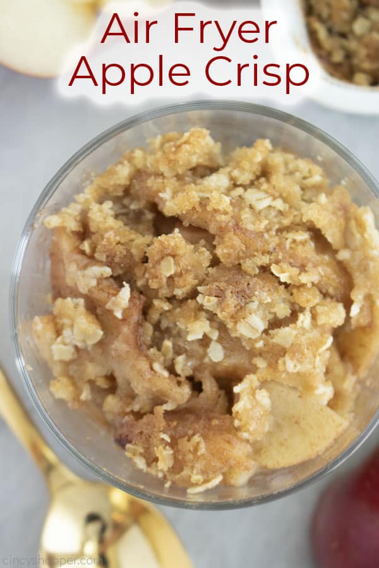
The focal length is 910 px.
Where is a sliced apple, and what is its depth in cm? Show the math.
Pixel: (296, 428)
Edges: (264, 466), (318, 402)
Size in the image = sqrt((318 - 264)^2 + (466 - 402)^2) = 84 px
Actual size: about 2.1 cm
Distance from the camera = focal length * actual size / size in the image = 910 * 2.1 / 84 = 22.8 cm
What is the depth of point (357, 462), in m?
0.30
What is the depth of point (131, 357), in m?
0.22
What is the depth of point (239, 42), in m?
0.30
